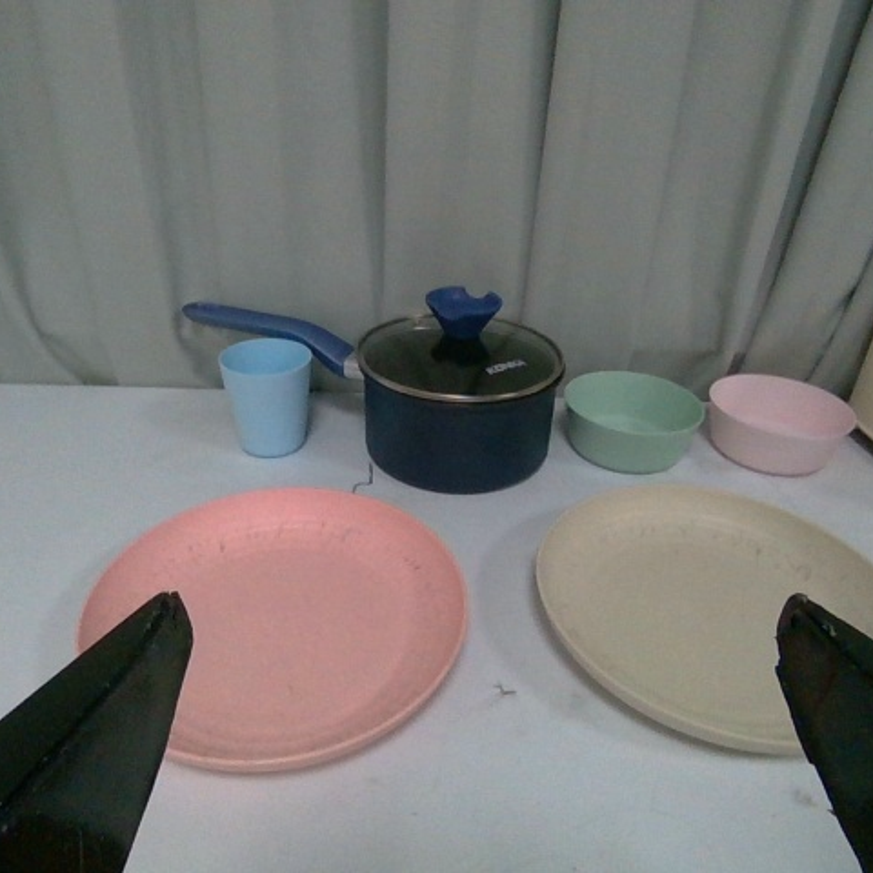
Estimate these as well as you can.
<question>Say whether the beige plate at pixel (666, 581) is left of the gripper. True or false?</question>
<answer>False</answer>
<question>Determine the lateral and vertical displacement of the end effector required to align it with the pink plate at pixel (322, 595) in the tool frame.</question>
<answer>Left 0.059 metres / down 0.249 metres</answer>
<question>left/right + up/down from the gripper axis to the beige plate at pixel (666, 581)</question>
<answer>Right 0.170 metres / down 0.252 metres</answer>
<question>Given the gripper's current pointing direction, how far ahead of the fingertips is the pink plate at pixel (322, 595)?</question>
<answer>0.282 metres</answer>
